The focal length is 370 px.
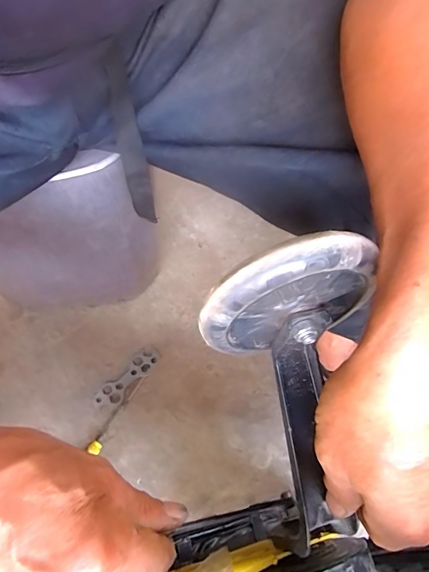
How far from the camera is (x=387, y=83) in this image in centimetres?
18.5

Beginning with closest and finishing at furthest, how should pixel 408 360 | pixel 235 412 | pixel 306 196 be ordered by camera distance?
pixel 408 360 → pixel 306 196 → pixel 235 412

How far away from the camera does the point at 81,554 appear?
6.06 inches

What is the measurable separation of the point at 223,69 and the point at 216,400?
469mm

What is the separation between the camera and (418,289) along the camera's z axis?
0.15 metres

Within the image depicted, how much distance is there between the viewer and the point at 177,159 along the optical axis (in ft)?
1.15

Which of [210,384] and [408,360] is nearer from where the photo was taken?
[408,360]

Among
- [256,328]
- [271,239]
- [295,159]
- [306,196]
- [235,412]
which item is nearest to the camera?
[256,328]

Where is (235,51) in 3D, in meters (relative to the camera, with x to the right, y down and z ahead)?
(0.016, -0.176, 0.282)

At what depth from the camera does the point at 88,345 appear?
2.104 ft

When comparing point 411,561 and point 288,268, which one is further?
point 411,561

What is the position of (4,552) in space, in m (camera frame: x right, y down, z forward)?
(-0.086, 0.110, 0.154)

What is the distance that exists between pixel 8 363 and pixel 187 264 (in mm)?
350

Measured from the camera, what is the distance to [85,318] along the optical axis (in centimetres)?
66.2

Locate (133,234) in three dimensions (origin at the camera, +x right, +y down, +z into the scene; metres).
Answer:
(-0.113, -0.071, 0.523)

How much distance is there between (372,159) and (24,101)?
0.23m

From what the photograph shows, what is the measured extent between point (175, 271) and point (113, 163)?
31.7 cm

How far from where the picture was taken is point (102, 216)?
45.7 centimetres

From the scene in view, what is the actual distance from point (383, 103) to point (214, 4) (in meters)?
0.19

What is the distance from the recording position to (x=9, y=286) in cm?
58.5

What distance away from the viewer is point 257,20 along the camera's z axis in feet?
0.90

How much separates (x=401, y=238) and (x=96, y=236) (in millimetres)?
403

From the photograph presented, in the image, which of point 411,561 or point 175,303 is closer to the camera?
point 411,561
